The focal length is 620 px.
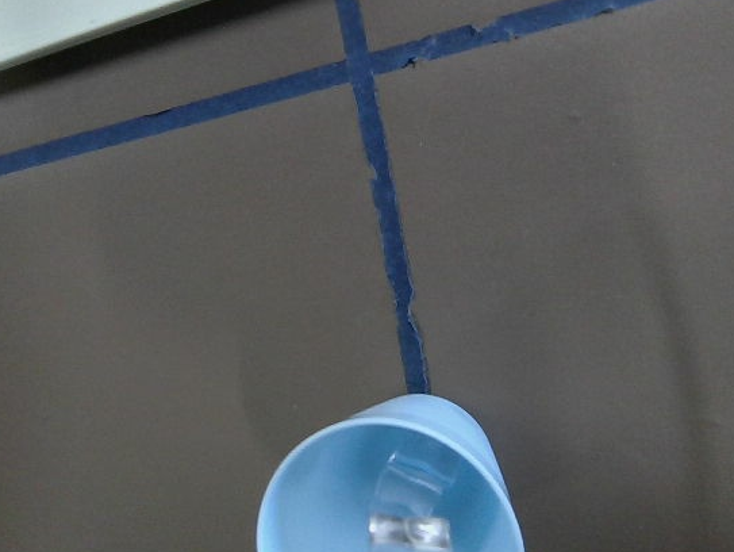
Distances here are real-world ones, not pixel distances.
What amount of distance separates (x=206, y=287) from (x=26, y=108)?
0.13 m

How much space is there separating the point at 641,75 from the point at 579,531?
0.18 m

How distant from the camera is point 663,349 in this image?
0.24 metres

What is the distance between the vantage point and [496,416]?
251mm

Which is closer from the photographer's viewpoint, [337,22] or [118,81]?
[337,22]

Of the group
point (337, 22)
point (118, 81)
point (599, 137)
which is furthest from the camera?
point (118, 81)

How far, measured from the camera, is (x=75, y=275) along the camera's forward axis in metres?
0.29

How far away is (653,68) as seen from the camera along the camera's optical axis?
9.27 inches

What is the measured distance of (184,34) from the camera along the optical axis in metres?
0.28

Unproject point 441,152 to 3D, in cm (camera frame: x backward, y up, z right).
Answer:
(-25.3, 5.0, 3.0)

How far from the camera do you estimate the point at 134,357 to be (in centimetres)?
28.6

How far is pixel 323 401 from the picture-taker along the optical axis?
0.874 ft

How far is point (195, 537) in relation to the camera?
281 mm

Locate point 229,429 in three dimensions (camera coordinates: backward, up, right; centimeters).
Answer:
(-27.6, -6.8, -6.1)

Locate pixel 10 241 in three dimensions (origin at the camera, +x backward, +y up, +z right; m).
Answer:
(-0.299, 0.017, -0.173)

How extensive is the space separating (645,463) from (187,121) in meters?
0.24

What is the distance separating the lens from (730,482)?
23.3cm

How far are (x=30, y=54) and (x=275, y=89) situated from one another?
0.390 feet

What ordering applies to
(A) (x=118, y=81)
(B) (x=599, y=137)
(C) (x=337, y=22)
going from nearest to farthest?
(B) (x=599, y=137) → (C) (x=337, y=22) → (A) (x=118, y=81)

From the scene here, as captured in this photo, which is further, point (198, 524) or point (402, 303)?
point (198, 524)

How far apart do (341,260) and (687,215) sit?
13.4 cm

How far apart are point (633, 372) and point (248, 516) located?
0.563 ft
